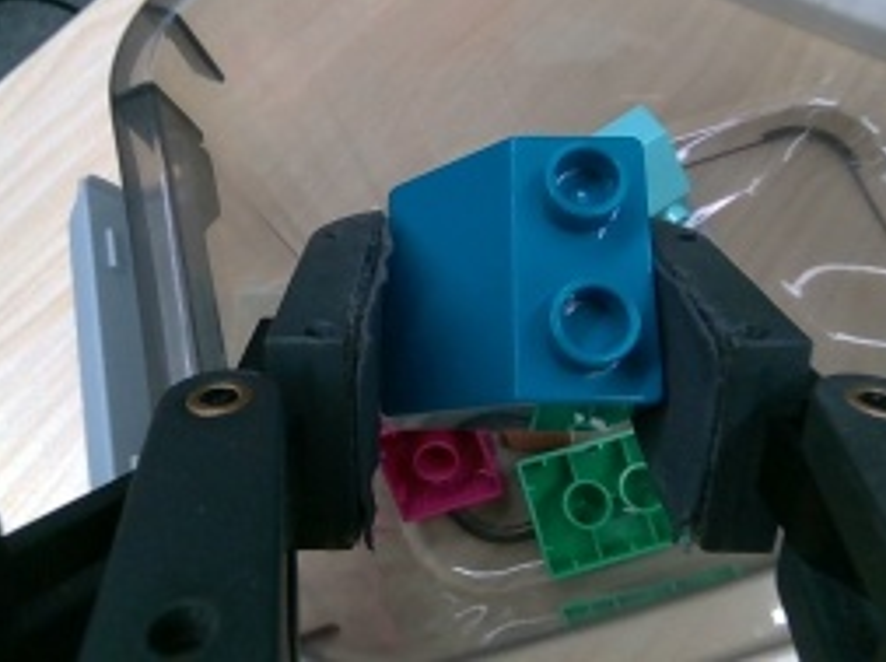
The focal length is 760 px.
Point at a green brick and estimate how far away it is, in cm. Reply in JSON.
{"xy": [597, 506], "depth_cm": 20.8}
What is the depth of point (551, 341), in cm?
8.5
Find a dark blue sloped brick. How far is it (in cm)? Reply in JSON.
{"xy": [520, 281], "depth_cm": 8.8}
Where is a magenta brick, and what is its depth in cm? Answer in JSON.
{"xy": [450, 467], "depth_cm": 22.1}
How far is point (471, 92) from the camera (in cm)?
29.9
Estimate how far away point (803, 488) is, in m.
0.07
